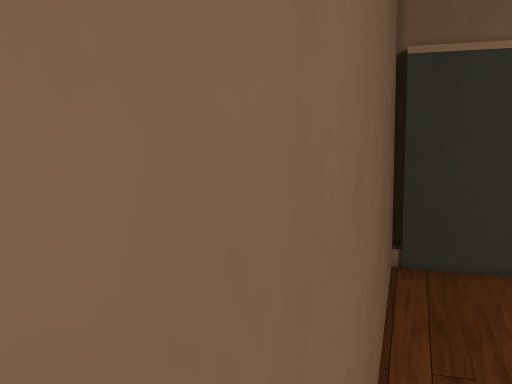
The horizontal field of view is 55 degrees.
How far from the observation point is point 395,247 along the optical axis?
7.834ft

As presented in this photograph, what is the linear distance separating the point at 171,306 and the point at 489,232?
2296 millimetres

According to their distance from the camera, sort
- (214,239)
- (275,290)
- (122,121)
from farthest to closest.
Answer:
(275,290), (214,239), (122,121)

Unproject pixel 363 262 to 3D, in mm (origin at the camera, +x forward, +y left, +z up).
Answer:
(910, -200, -131)

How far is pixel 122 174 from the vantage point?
0.465 feet

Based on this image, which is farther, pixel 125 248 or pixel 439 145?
pixel 439 145

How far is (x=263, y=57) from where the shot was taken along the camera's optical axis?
0.271 m

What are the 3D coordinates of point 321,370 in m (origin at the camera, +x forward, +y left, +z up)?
(0.489, -0.065, -0.178)

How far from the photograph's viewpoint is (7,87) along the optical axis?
10.1cm

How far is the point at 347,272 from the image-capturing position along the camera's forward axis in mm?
675

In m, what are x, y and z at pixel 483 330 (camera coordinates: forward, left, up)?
(1.783, -0.829, -0.505)

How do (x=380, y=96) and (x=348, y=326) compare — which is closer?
(x=348, y=326)

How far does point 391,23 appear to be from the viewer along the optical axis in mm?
1692

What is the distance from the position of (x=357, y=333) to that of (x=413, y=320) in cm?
115.0

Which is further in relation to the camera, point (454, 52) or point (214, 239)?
point (454, 52)

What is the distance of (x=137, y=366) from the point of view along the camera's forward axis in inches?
6.02

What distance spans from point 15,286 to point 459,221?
233.6 cm

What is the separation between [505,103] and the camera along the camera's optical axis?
6.735 ft

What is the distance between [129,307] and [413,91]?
7.164ft

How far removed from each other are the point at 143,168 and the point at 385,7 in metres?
1.339

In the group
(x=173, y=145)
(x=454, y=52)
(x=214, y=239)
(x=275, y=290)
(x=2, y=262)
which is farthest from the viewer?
(x=454, y=52)

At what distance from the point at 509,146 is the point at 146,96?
7.346ft

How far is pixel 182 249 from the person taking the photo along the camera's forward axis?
0.593 ft
